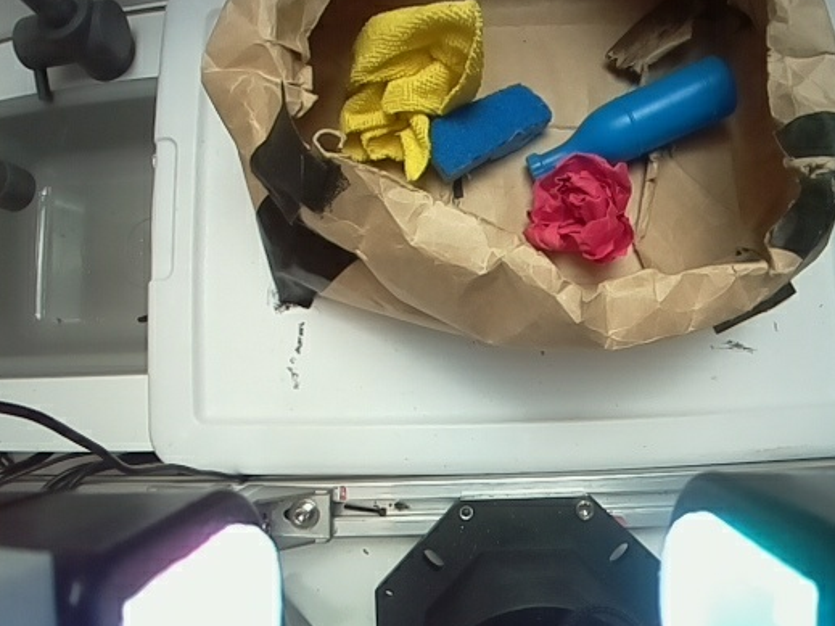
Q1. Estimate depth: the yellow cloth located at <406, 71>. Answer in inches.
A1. Its depth is about 9.9 in.

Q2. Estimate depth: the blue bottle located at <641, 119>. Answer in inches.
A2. Its depth is about 10.4 in.

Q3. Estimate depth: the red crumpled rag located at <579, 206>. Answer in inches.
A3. Its depth is about 10.0 in.

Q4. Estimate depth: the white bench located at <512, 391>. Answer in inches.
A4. Its depth is about 10.8 in.

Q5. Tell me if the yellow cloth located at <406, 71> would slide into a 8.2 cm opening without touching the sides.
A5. Yes.

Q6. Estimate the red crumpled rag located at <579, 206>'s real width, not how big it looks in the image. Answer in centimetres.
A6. I'd put it at 4.8 cm.

